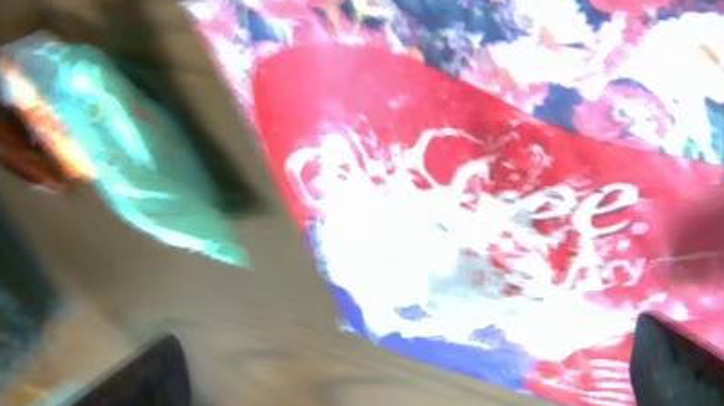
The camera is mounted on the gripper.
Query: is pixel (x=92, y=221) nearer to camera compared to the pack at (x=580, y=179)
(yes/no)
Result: No.
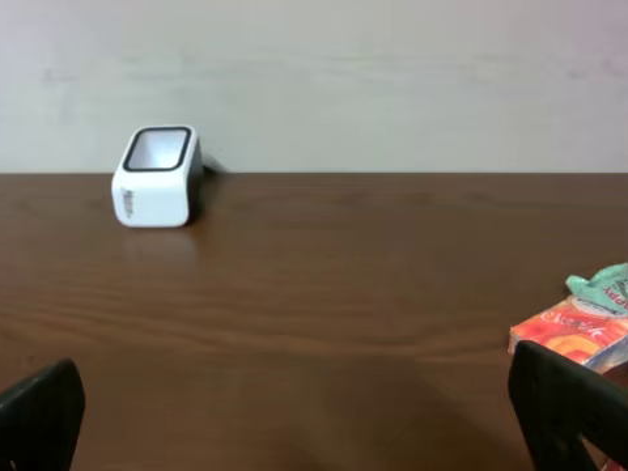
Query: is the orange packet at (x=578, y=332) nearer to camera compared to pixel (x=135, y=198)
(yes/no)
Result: Yes.
